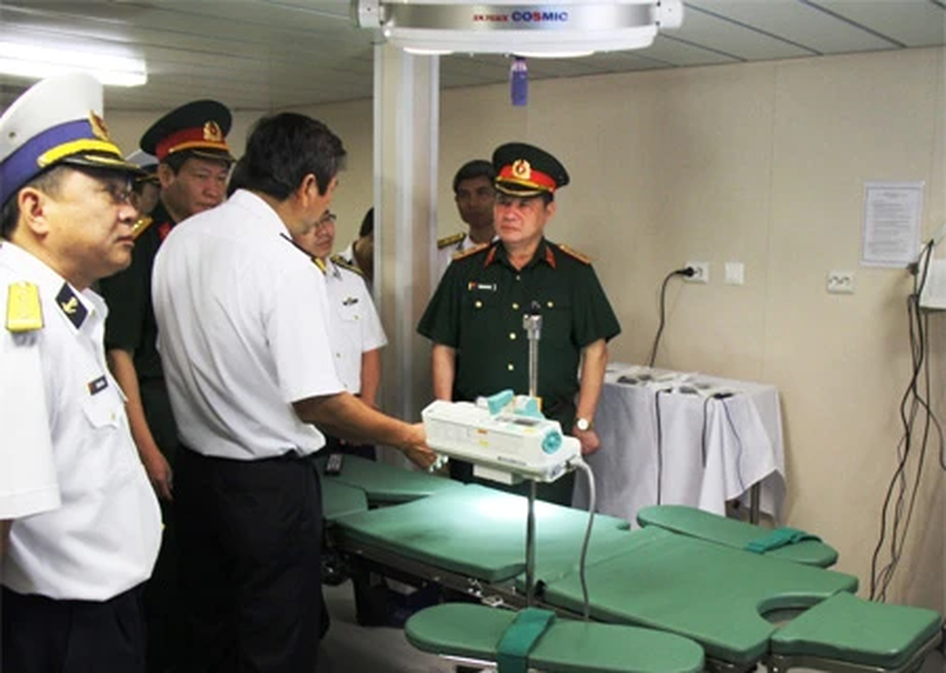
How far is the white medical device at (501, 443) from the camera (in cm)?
174.8
